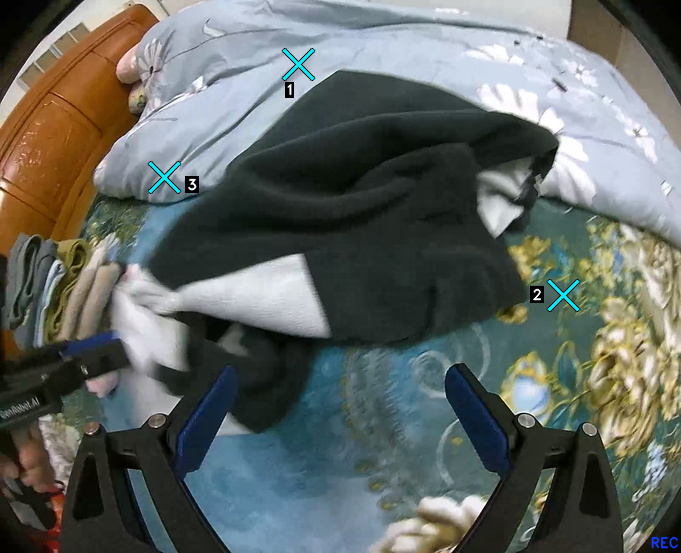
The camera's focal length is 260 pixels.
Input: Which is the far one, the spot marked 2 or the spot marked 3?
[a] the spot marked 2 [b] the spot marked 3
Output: b
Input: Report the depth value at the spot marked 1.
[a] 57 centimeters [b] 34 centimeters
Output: b
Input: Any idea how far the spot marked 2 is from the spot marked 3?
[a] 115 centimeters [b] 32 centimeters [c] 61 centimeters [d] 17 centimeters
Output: c
